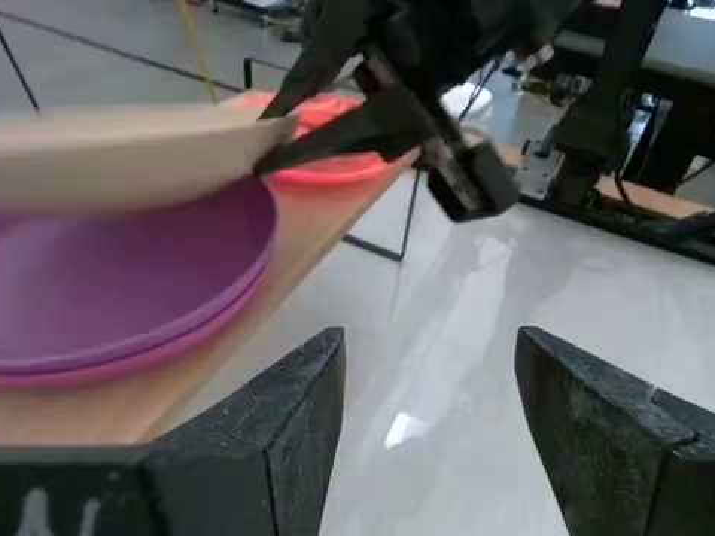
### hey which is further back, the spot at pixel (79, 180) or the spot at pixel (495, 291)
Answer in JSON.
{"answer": "spot at pixel (495, 291)"}

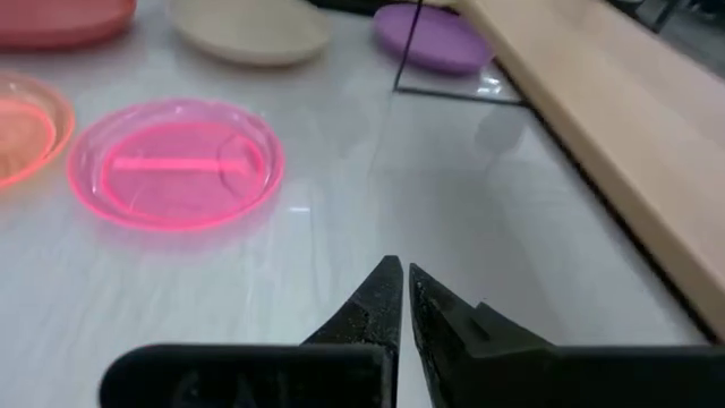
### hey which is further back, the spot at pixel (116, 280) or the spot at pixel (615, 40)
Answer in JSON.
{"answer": "spot at pixel (615, 40)"}

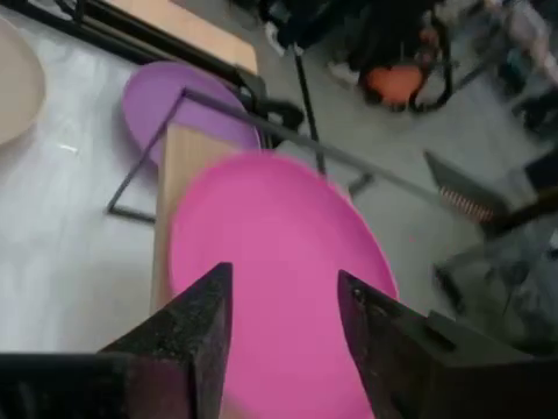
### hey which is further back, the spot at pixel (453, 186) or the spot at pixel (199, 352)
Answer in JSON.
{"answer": "spot at pixel (453, 186)"}

